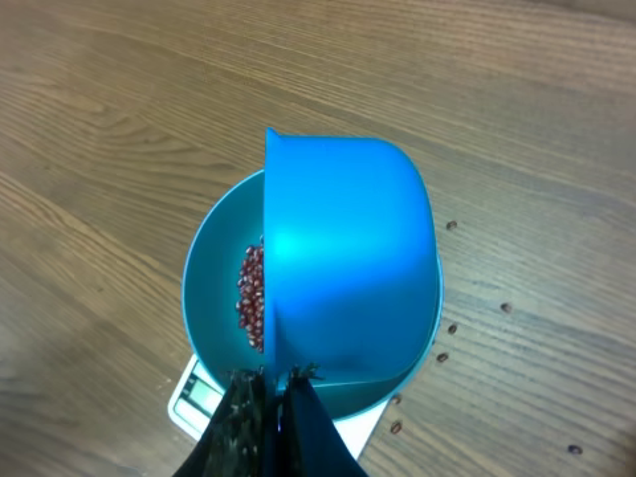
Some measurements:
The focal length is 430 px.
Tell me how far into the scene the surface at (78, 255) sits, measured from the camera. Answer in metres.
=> Depth: 0.423 metres.
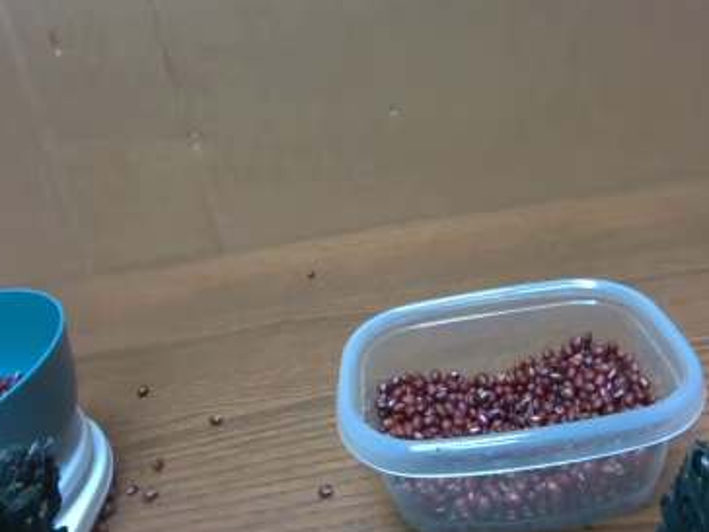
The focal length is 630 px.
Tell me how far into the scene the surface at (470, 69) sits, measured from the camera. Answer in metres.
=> Depth: 0.567 metres.
